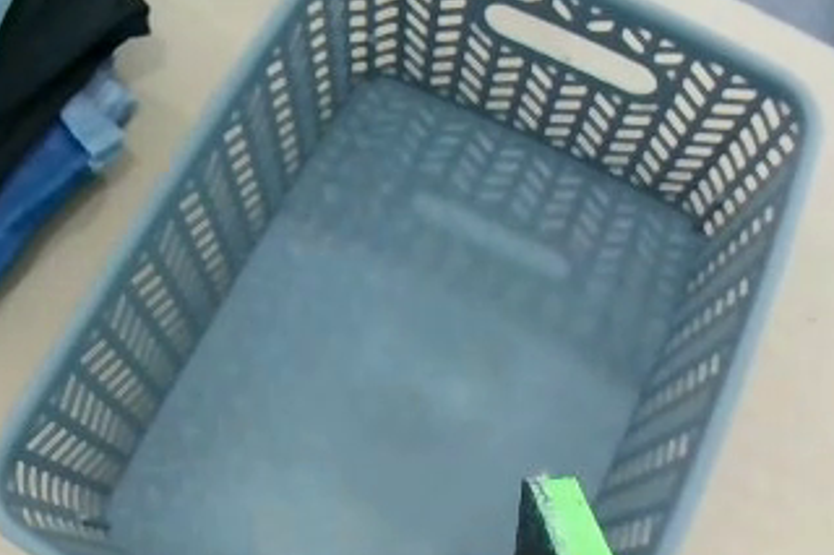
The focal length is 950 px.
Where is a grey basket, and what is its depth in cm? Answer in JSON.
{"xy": [441, 267], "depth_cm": 46.1}
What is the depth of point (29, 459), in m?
0.33
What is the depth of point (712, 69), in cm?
37.0
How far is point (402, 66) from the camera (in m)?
0.49
